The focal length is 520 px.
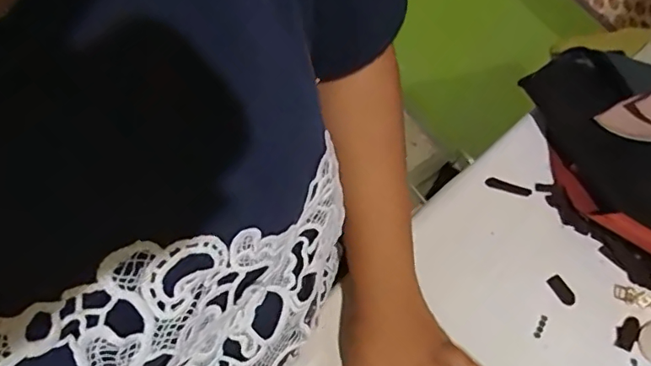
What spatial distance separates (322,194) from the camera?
0.252m

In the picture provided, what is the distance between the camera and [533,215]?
0.487 m

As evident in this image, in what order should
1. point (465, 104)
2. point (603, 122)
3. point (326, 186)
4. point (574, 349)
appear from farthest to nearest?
point (465, 104)
point (603, 122)
point (574, 349)
point (326, 186)

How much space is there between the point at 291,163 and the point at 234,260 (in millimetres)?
48

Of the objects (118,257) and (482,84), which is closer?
(118,257)

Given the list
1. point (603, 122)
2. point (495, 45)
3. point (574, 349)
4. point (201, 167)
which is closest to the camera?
point (201, 167)

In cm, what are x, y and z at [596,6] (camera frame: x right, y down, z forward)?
(35.8, -23.3, 68.6)

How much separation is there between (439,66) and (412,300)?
79.1 cm

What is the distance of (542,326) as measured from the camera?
0.449 meters

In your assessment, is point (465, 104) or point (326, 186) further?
point (465, 104)

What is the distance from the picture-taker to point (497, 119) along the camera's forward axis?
1053 mm

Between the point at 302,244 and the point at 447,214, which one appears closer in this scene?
the point at 302,244

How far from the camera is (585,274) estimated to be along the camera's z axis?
18.29 inches

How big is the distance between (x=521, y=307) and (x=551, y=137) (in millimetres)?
166

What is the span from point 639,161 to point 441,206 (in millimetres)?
184

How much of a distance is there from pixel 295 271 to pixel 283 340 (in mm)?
53

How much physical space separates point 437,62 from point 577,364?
78.1cm

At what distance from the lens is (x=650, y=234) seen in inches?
16.95

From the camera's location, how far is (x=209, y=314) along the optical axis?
0.227 meters

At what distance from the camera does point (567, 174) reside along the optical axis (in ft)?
1.616

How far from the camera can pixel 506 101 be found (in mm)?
1001

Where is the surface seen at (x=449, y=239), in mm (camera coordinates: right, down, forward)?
(118, 53, 494)

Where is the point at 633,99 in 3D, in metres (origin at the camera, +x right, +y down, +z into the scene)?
(0.289, -0.079, 0.485)
